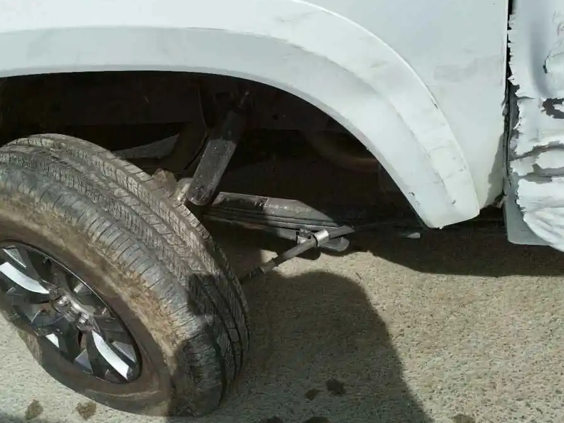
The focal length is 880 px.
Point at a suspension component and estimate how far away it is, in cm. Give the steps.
Position in the image: (217, 155)
Edges: (194, 204), (246, 93)
Size in pixels = sqrt((246 - 194)^2 + (204 - 93)^2) = 123 px
Physical size: about 29.0 cm
Depth = focal length * physical size / size in pixels = 880 * 29.0 / 123 = 207.5 cm
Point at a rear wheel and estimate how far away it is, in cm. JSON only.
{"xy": [105, 277], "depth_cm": 201.4}
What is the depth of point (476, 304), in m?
2.47
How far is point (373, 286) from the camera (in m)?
2.60
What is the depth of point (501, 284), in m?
2.51
